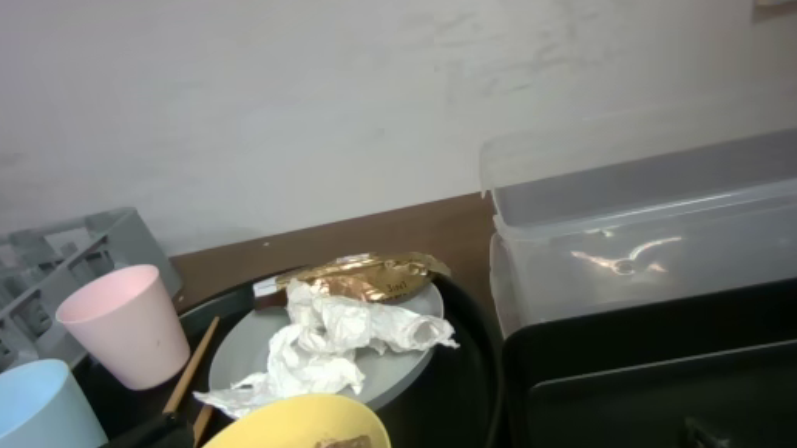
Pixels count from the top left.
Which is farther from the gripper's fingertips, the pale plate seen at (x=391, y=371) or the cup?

the cup

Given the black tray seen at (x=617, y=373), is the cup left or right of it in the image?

left

